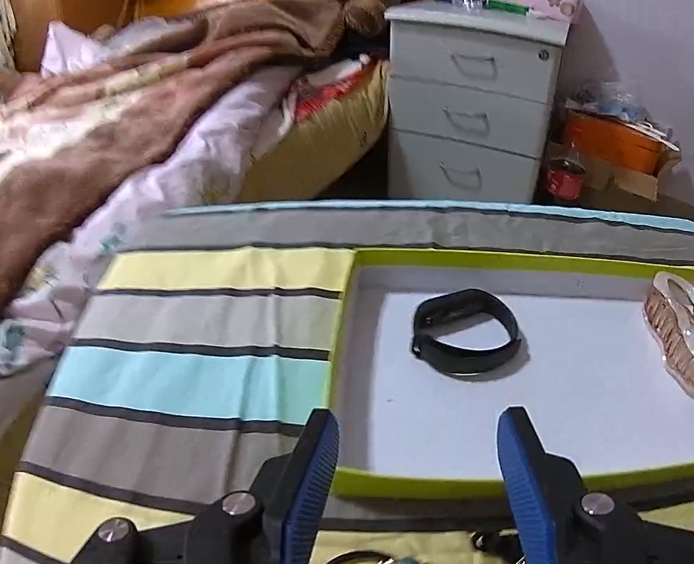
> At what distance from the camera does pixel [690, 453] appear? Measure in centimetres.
18.0 cm, roughly.
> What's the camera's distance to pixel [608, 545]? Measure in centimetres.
I'd say 5.5 cm.
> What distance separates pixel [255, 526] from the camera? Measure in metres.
About 0.073 m.
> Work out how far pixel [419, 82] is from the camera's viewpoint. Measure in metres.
About 0.932 m.
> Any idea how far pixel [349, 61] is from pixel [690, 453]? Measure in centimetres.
approx 106.3 cm
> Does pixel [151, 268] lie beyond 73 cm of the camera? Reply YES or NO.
NO.
